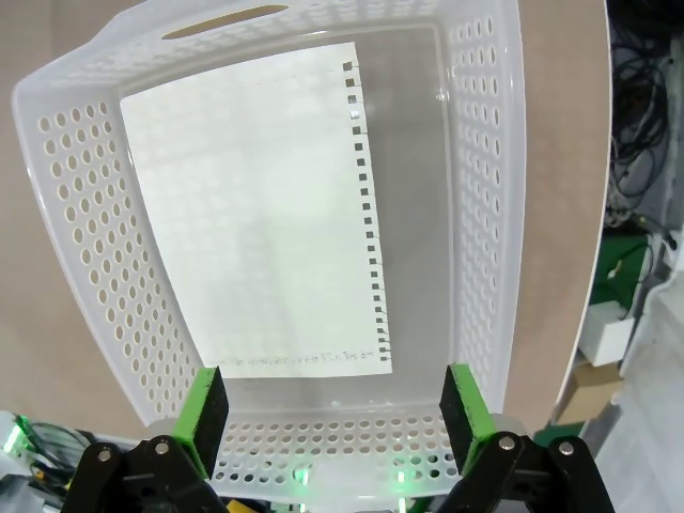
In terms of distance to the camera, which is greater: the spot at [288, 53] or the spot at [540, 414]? the spot at [540, 414]
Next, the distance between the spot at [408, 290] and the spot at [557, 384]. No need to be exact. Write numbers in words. seventeen centimetres
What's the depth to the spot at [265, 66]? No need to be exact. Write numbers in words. eighteen centimetres
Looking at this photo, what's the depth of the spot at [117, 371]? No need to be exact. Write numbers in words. nineteen centimetres
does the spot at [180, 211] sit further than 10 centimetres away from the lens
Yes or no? yes
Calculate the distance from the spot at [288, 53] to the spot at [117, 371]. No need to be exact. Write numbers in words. nineteen centimetres
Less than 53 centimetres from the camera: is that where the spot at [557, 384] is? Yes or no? yes
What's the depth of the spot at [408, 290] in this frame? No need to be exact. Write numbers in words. twenty-four centimetres
